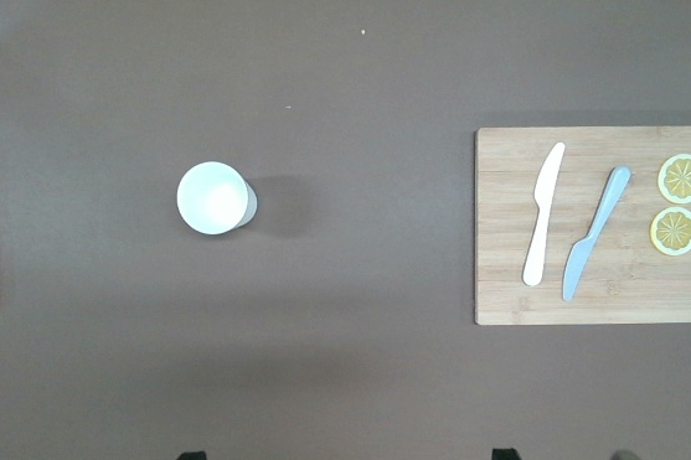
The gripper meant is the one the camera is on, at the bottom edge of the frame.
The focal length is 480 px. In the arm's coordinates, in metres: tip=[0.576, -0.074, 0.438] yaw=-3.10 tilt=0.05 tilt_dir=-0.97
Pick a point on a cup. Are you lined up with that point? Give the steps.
Cup: pixel (217, 202)
Where the gripper would land: (378, 302)
Gap right in the picture ≈ -0.172 m
Gap up in the picture ≈ 0.120 m
Picture right, in the arm's axes = (cos(yaw), sin(yaw)) = (cos(-3.10), sin(-3.10)) = (-0.999, -0.042)
Picture up, in the arm's axes = (-sin(yaw), cos(yaw)) = (0.042, -0.999)
Move = gap right × picture right + gap up × picture up = -0.172 × (-0.999, -0.042) + 0.120 × (0.042, -0.999) = (0.177, -0.113) m
Target = tip + move = (0.576, -0.074) + (0.177, -0.113) = (0.753, -0.187) m
Distance to move = √(0.177² + (-0.113)²) = 0.210 m
Lined up (within 0.02 m)? 0.210 ≥ 0.02, so no
